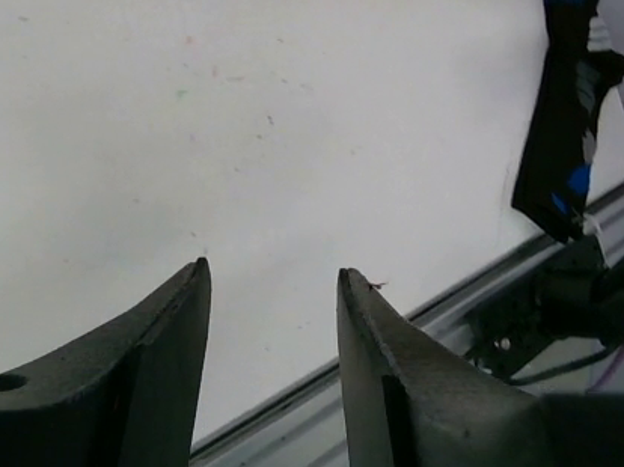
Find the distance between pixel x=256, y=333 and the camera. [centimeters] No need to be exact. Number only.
41
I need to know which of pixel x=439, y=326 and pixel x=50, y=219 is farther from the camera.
pixel x=439, y=326
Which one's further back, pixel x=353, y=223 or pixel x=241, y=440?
pixel x=353, y=223
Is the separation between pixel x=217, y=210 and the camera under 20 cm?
No.
